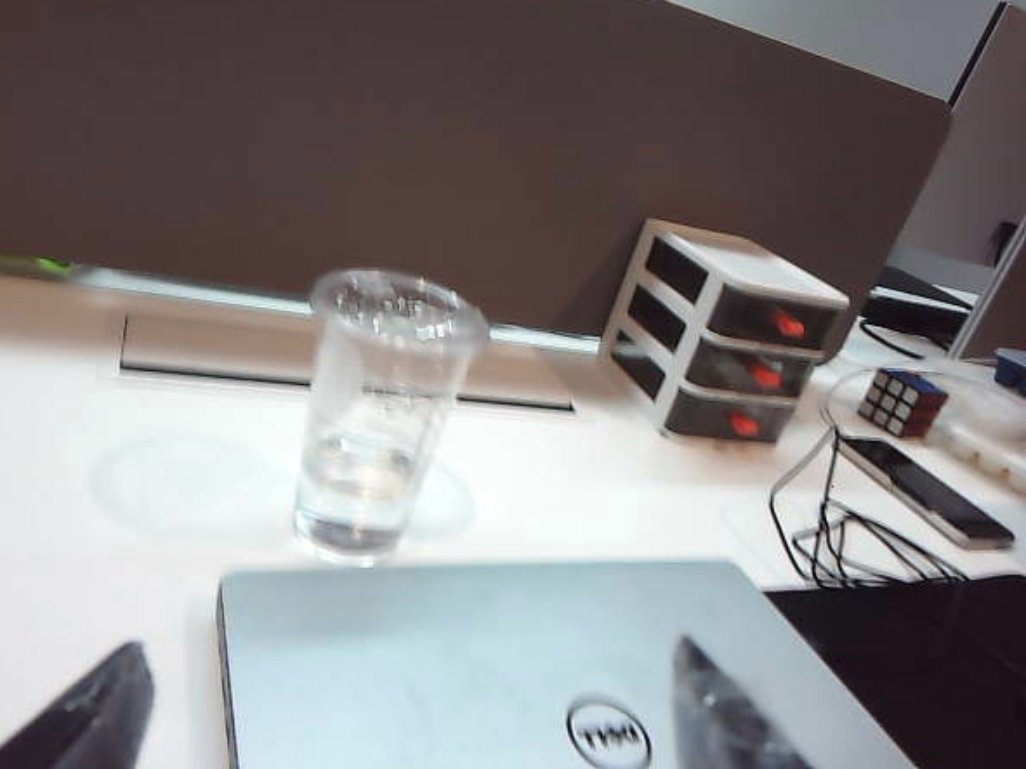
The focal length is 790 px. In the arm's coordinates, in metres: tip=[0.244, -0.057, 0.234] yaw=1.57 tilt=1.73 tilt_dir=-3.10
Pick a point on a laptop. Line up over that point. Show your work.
Laptop: pixel (523, 667)
Where the gripper would land: below the image
Error right in the image: about 0.074 m
Error up in the image: about 0.228 m
Image right, in the arm's axes = (cos(yaw), sin(yaw)) = (cos(1.57), sin(1.57)) = (0.001, 1.000)
Image up, in the arm's axes = (-sin(yaw), cos(yaw)) = (-1.000, 0.001)
Move = error right * image right + error up * image up = 0.074 * (0.001, 1.000) + 0.228 * (-1.000, 0.001) = (-0.228, 0.074) m
New position = tip + move = (0.244, -0.057) + (-0.228, 0.074) = (0.016, 0.017) m
Length of the move = sqrt((-0.228)^2 + 0.074^2) = 0.240 m
Lined up before moving (within 0.02 m)? 0.240 >= 0.02, so no
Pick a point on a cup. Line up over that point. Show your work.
Cup: pixel (381, 414)
Where the gripper would land: below the image
Error right in the image: about -0.021 m
Error up in the image: about 0.286 m
Image right, in the arm's axes = (cos(yaw), sin(yaw)) = (cos(1.57), sin(1.57)) = (0.001, 1.000)
Image up, in the arm's axes = (-sin(yaw), cos(yaw)) = (-1.000, 0.001)
Move = error right * image right + error up * image up = -0.021 * (0.001, 1.000) + 0.286 * (-1.000, 0.001) = (-0.286, -0.021) m
New position = tip + move = (0.244, -0.057) + (-0.286, -0.021) = (-0.042, -0.078) m
Length of the move = sqrt((-0.286)^2 + (-0.021)^2) = 0.287 m
Lined up before moving (within 0.02 m)? 0.287 >= 0.02, so no
